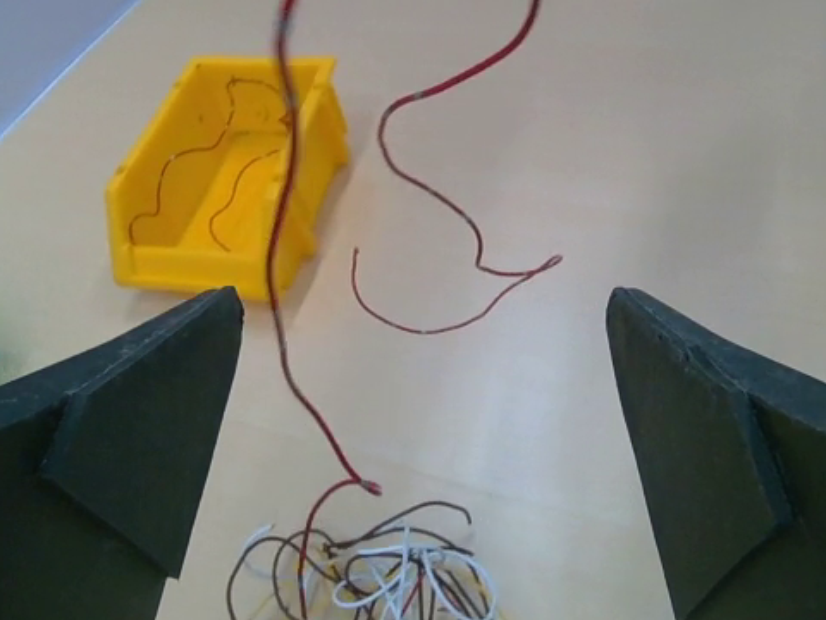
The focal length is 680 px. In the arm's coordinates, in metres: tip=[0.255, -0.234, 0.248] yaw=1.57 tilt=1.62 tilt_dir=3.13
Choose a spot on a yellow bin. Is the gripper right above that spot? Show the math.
Yellow bin: pixel (221, 174)
Spot straight below the gripper: (505, 584)
Gap right in the picture ≈ -0.207 m
Gap up in the picture ≈ 0.301 m
Picture right, in the arm's axes = (cos(yaw), sin(yaw)) = (cos(1.57), sin(1.57)) = (0.001, 1.000)
Picture up, in the arm's axes = (-sin(yaw), cos(yaw)) = (-1.000, 0.001)
Move = gap right · picture right + gap up · picture up = -0.207 · (0.001, 1.000) + 0.301 · (-1.000, 0.001) = (-0.301, -0.207) m
Target = tip + move = (0.255, -0.234) + (-0.301, -0.207) = (-0.046, -0.441) m
Length of the move = √((-0.301)² + (-0.207)²) = 0.365 m
Lined up (within 0.02 m)? 0.365 ≥ 0.02, so no
